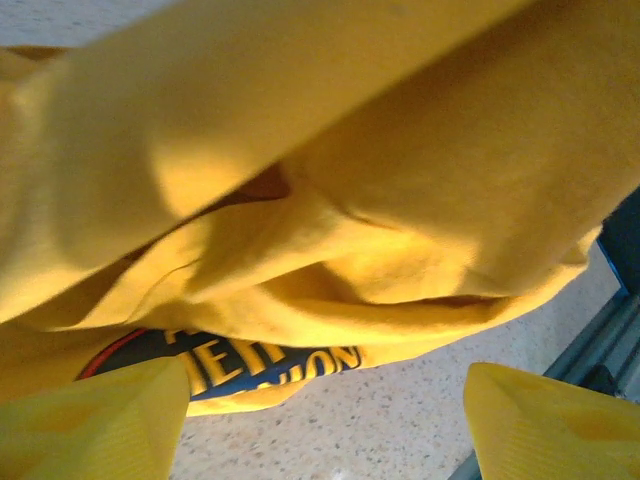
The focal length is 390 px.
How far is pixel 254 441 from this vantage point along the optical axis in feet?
0.741

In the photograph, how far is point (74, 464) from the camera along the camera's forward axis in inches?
2.16

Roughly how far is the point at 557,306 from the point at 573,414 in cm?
45.6

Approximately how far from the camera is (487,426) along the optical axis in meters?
0.082

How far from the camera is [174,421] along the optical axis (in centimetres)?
8.8

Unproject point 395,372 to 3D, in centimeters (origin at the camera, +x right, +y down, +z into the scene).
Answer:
(5.8, 10.2, 29.7)

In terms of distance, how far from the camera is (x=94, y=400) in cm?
7.1

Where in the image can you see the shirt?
[330, 201]

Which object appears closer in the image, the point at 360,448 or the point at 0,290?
the point at 0,290

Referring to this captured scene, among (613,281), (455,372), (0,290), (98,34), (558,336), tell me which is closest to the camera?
(0,290)

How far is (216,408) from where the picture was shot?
0.668 ft

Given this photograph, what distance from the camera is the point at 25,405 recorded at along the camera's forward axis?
2.69 inches

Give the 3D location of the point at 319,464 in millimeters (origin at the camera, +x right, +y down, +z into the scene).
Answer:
(0, 141, 241)

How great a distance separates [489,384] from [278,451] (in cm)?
18.9

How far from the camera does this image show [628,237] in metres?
0.582

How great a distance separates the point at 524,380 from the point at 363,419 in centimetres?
21.2

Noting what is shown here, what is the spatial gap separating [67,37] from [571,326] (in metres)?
0.560

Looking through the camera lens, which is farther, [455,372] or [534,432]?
[455,372]
